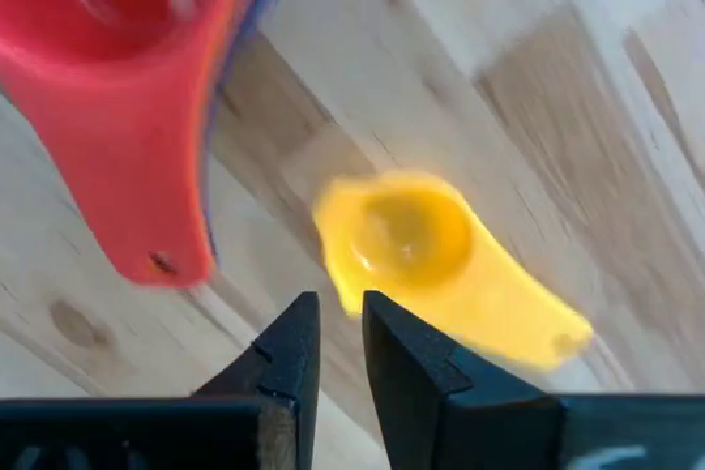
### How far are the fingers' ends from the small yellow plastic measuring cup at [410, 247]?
6 cm in a straight line.

